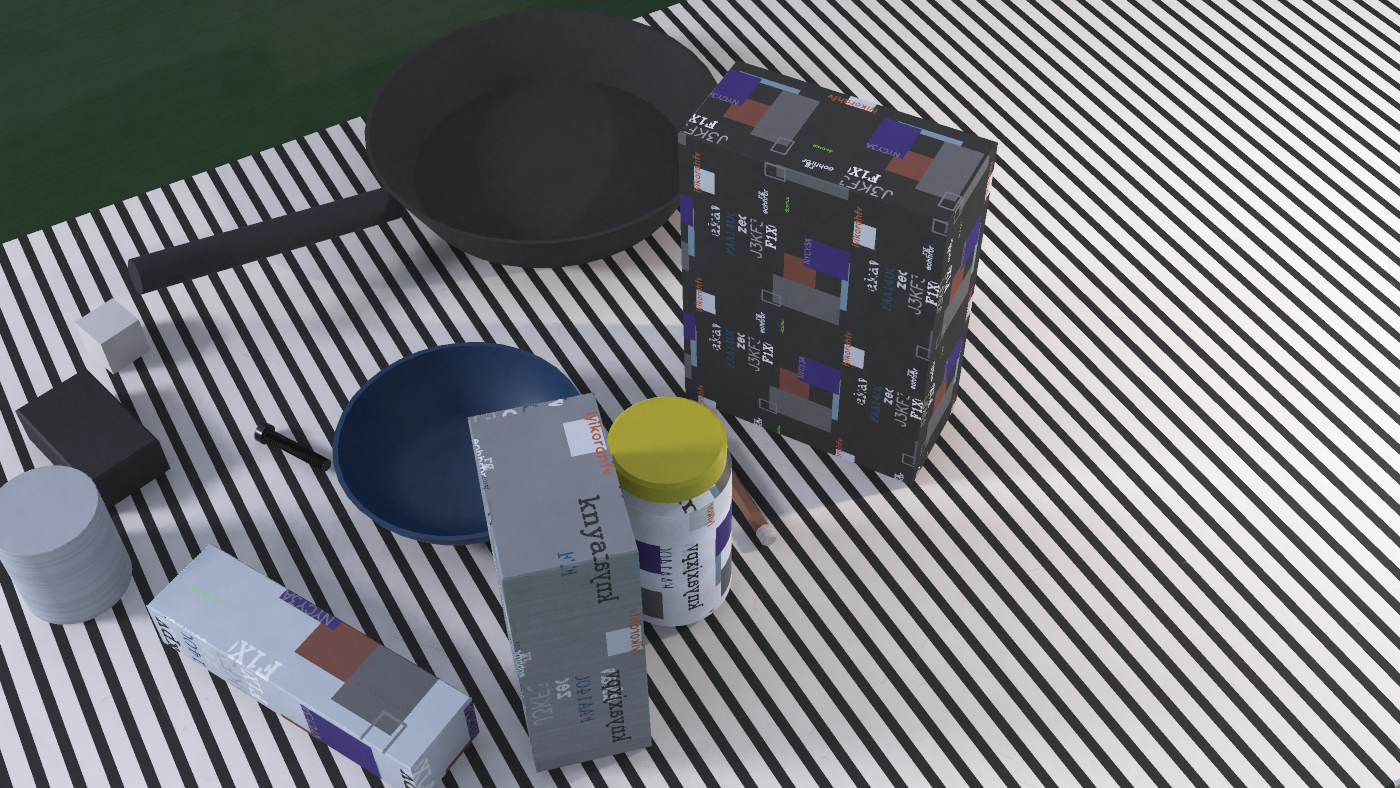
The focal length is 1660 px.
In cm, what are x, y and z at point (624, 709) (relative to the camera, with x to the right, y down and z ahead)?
(-3.7, 15.5, 81.3)

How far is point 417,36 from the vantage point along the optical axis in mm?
1429

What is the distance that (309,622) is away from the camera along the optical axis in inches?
33.70

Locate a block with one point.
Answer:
(94, 436)

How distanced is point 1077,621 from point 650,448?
10.23 inches

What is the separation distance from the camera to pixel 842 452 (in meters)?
0.96

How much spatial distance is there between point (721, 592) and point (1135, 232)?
40.2 cm

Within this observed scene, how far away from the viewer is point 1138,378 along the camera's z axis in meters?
1.01

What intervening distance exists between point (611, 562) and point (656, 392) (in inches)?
11.64

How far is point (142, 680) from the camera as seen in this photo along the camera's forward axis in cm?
87.6

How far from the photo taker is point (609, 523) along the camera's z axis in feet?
2.38

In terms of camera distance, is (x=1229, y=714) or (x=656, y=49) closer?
(x=1229, y=714)

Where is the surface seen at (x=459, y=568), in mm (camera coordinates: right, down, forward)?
(-134, 97, 921)

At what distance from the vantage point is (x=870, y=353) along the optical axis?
0.89 meters

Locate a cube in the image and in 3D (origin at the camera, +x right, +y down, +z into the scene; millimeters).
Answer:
[112,336], at (-356, -35, 1002)

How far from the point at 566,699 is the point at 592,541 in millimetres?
111

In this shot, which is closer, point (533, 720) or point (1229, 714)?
point (533, 720)

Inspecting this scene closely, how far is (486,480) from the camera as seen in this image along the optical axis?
29.24 inches

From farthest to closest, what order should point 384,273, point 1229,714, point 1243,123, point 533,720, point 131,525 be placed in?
1. point 1243,123
2. point 384,273
3. point 131,525
4. point 1229,714
5. point 533,720
